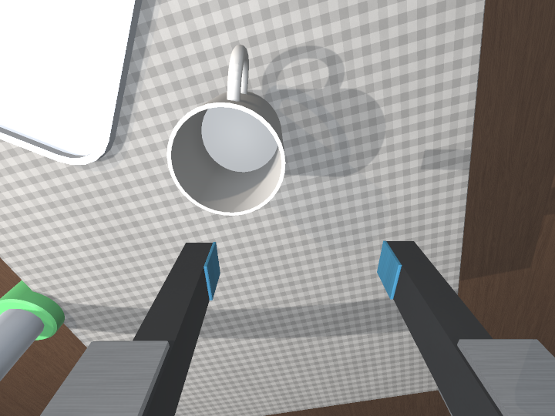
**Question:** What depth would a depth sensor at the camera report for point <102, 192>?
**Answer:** 0.318 m

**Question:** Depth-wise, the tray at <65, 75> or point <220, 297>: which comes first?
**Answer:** the tray at <65, 75>

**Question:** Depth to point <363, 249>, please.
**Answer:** 0.364 m

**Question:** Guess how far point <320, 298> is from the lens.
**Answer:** 0.408 m

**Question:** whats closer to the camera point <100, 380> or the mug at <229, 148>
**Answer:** point <100, 380>

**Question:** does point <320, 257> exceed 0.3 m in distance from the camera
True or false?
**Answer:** true

